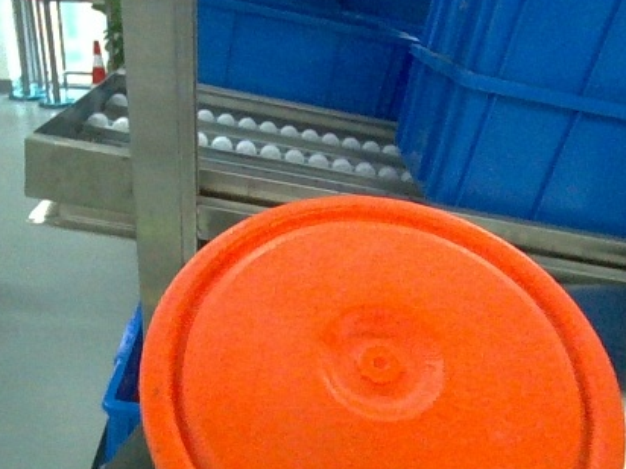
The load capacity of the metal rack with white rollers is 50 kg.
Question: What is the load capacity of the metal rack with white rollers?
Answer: 50 kg

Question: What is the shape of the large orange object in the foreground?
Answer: The large orange object is round.

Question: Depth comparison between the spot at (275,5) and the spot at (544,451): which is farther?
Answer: spot at (275,5)

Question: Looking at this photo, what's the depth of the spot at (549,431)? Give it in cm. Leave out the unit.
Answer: 6.4

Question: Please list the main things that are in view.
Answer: Orange round object, blue plastic bins, metal rack with white rollers, metal post, traffic cone

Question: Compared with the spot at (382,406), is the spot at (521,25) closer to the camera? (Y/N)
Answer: N.

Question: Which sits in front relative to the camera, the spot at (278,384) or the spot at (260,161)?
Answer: spot at (278,384)

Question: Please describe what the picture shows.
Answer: The picture shows a large round orange object in front of a metal rack with rows of white rollers and blue plastic bins, in an indoor space with a grey floor.

